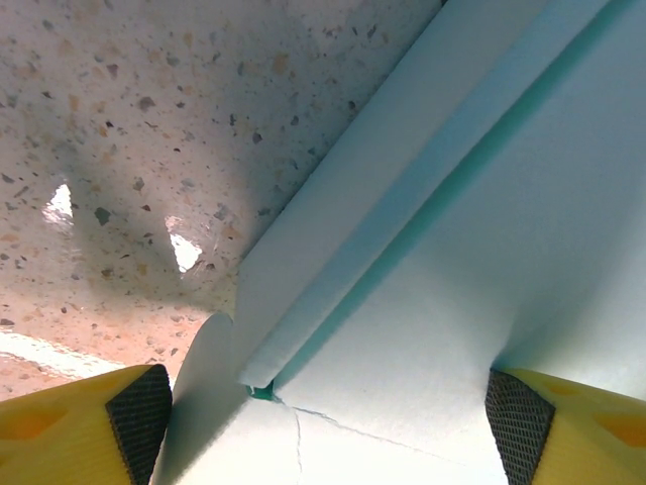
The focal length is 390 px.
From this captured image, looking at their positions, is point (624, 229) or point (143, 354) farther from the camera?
point (143, 354)

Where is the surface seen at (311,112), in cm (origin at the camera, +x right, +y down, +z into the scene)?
(-0.3, -3.0, 9.1)

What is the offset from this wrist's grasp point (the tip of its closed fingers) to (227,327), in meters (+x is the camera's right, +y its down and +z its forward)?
(-0.025, -0.013, 0.003)

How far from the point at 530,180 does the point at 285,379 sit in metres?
0.055

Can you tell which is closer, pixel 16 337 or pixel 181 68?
pixel 181 68

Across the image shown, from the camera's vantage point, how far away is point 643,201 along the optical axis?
0.247 feet

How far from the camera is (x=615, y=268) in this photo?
0.083m

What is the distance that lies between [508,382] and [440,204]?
46 mm

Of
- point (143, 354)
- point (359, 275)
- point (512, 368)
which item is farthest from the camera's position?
point (143, 354)

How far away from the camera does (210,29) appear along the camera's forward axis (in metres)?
0.078

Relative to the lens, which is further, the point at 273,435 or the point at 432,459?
the point at 432,459

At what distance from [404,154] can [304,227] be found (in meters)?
0.026

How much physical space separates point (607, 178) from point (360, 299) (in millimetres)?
49

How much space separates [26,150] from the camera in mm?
81

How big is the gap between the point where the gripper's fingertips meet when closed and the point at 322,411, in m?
0.015

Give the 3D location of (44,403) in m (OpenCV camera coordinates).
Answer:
(-0.050, 0.029, 0.070)

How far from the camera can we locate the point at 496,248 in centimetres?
7.1

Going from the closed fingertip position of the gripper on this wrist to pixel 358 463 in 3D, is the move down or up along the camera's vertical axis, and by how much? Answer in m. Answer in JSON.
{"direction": "down", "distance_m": 0.017}

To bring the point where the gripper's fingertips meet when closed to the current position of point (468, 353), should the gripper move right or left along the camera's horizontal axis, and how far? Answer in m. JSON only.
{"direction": "right", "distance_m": 0.030}

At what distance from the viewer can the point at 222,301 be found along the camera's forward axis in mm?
111

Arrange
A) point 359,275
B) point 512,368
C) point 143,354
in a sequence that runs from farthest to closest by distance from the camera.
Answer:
1. point 143,354
2. point 512,368
3. point 359,275

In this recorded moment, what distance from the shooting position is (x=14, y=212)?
0.086 meters

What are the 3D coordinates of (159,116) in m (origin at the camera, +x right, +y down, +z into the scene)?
(-0.035, -0.027, 0.084)

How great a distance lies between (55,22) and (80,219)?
0.041 m

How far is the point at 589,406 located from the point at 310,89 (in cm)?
8.3

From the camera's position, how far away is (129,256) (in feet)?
0.321

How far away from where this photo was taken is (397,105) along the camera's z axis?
75 mm
